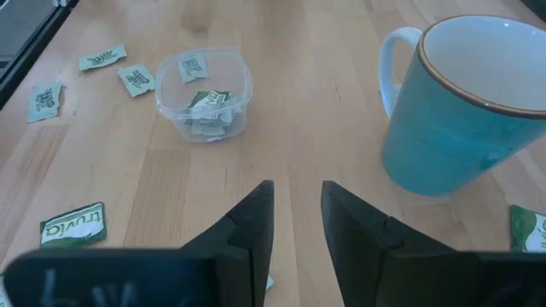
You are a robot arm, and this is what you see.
If the photo is revealed on screen with an upward wipe, which of the pale sachet at column 95, row 60 or the green sachet at column 77, row 228 shows up first?

The green sachet

Suppose a robot must pull the pale sachet at column 95, row 60, not push it, so it ends up further off-centre in the image. Which side of the pale sachet at column 95, row 60 should the gripper hold, left or right?

Left

Seen by the camera, which item is not farther right, the teal mug or the green sachet at column 77, row 228?

The green sachet

Does the right half of the photo contain less or more of the teal mug than the left half?

More

Sideways bump of the pale sachet at column 95, row 60 with the gripper: trailing edge is left or right, camera view?

Right

If this photo were flipped upside down, would the green sachet at column 77, row 228 appear above the teal mug?

Yes

